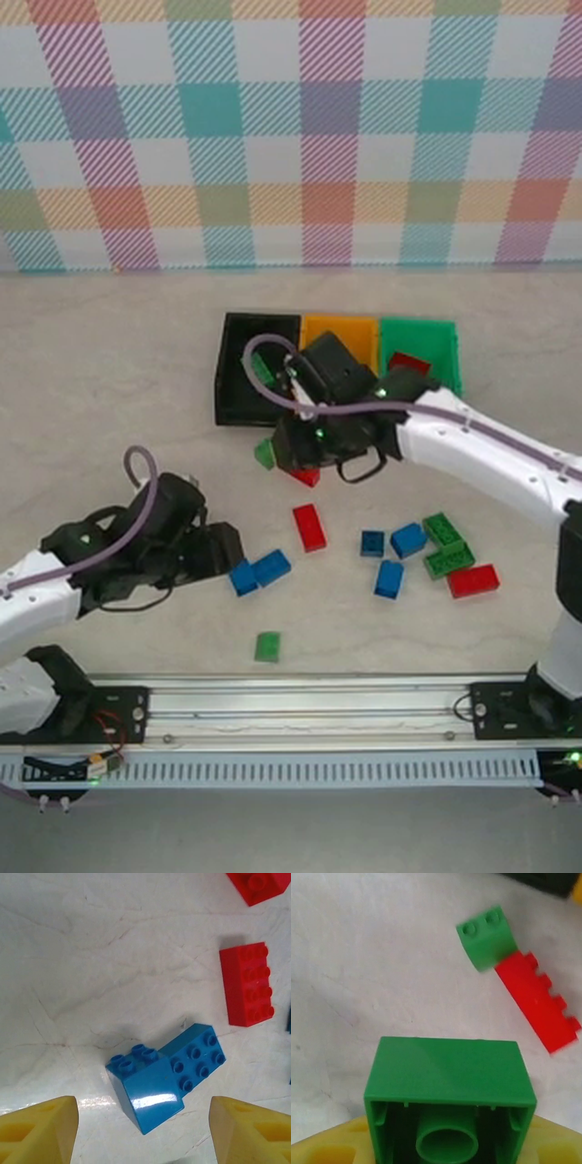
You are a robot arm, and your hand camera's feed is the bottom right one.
Give the range difference of the red lego @ column 539, row 1002 relative to the spot at pixel column 426, row 1142. Report lengths in inches. No need to be exact. Answer in JSON. -> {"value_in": 4}
the camera and the small green lego @ column 485, row 939 more than 10 inches apart? Answer in JSON. -> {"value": false}
Depth check: which is nearer the camera, the spot at pixel column 415, row 980 or the spot at pixel column 421, row 1144? Answer in JSON. -> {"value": "spot at pixel column 421, row 1144"}
From the camera, how far is the spot at pixel column 311, row 1052, in inches? No need to be exact. Answer in JSON. -> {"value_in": 11}
Looking at this photo, is the spot at pixel column 570, row 977 or the spot at pixel column 347, row 881 farther from where the picture was taken? Answer in JSON. -> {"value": "spot at pixel column 347, row 881"}
